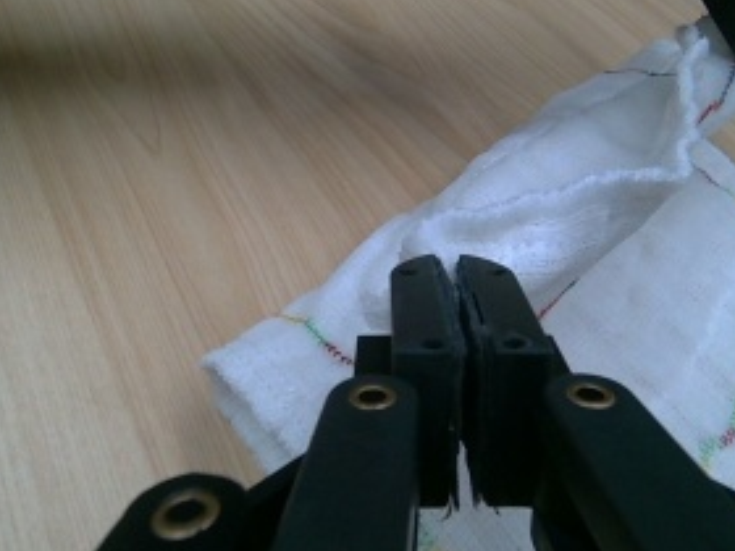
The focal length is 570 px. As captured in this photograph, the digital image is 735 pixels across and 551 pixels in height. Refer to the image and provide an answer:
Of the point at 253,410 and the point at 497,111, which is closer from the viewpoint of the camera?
the point at 253,410

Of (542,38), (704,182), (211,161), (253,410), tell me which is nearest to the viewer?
(253,410)

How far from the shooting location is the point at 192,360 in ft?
0.61

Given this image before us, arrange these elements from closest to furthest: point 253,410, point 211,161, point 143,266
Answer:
point 253,410, point 143,266, point 211,161

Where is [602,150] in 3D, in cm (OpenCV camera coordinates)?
(8.3, -4.4, 19.5)

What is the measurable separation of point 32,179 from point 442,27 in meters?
0.22

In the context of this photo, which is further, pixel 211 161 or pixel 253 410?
pixel 211 161

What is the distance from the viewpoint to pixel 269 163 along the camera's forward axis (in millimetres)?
237

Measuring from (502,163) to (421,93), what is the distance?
3.90 inches

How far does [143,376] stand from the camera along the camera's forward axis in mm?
180

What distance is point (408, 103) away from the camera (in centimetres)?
27.1

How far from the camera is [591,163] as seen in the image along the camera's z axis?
19.3cm

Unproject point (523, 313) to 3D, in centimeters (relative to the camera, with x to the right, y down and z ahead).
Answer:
(2.4, 0.6, 8.7)

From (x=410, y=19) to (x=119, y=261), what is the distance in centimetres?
20.7

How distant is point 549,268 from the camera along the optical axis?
15.9cm

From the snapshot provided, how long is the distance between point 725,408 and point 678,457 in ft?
0.57

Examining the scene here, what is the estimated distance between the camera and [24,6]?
0.27 metres

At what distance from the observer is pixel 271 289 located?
0.667 ft

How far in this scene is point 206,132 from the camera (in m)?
0.24

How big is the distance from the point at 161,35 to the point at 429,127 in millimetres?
135

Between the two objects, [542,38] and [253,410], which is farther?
[542,38]

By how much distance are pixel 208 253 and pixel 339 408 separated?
0.498ft

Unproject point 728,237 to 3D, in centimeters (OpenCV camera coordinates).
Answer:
(16.3, -1.7, 24.7)
